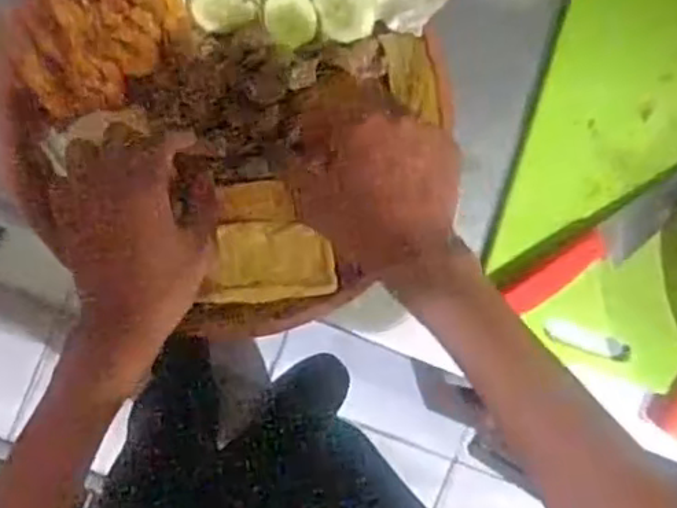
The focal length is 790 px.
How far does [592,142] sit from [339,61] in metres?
0.22

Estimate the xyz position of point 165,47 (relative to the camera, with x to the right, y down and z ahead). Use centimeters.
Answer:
(-12.4, -14.8, 54.7)

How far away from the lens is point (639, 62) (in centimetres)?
67.4

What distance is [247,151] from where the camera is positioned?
564mm

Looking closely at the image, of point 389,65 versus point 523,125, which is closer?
point 389,65

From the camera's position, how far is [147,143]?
48.2cm

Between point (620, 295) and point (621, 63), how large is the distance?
0.19 m

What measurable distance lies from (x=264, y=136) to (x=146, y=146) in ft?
0.36

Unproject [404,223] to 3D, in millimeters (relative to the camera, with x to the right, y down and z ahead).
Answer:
(35, -18, 450)

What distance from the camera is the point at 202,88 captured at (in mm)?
551

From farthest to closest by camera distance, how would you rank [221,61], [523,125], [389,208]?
[523,125] > [221,61] > [389,208]

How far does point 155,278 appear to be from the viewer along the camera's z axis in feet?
1.55

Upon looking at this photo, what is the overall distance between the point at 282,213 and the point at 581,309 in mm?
265

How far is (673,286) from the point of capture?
2.286 ft

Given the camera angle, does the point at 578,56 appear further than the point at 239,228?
Yes

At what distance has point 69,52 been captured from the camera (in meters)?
0.51

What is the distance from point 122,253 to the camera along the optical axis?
1.534ft

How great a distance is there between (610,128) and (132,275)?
40.9 cm

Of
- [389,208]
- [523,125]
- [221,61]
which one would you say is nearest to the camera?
[389,208]

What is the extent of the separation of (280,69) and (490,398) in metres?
0.27

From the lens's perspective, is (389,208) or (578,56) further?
(578,56)

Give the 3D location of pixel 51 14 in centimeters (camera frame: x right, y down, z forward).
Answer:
(-19.5, -16.3, 50.7)

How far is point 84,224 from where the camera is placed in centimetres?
46.5
